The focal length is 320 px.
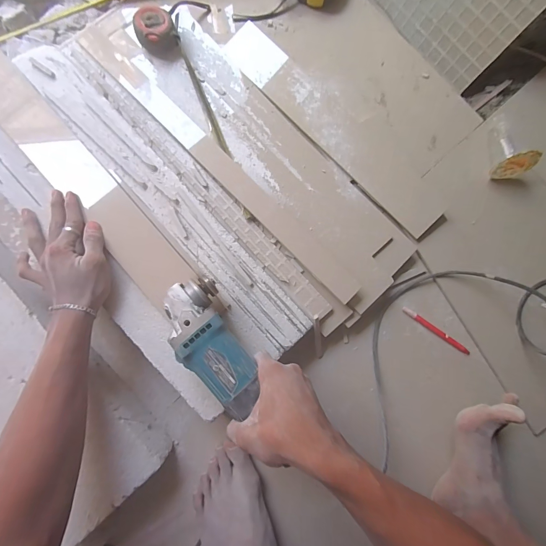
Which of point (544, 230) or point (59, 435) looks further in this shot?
point (544, 230)

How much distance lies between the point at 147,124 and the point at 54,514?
502 millimetres

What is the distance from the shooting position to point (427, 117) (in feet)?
1.869

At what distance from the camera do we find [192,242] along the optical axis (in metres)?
0.468

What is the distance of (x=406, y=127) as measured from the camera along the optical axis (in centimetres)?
56.6

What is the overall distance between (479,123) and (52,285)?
0.732m

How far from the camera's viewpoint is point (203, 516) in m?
0.481

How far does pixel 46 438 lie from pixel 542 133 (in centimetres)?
86.2

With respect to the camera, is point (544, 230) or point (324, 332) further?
point (544, 230)

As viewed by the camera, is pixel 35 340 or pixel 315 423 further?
pixel 35 340

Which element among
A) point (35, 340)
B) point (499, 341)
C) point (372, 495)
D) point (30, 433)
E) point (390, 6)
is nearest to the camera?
point (372, 495)

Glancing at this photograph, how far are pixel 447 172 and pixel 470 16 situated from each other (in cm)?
26.8

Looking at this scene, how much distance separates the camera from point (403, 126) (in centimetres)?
56.5

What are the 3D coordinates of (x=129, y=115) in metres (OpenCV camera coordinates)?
(-0.223, -0.247, 0.505)

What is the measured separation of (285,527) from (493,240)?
57.4cm

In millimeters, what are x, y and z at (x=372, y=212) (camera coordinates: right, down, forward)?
(162, -98, 514)

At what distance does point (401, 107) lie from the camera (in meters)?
0.568

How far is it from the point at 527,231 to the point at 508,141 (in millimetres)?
158

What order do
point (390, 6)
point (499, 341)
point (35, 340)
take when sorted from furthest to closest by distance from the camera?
point (390, 6) → point (499, 341) → point (35, 340)

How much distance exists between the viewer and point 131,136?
1.569ft

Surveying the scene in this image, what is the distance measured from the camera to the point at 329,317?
1.613 feet

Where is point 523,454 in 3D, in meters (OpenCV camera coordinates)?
(0.407, 0.295, 0.514)

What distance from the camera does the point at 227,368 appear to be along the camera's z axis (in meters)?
0.366
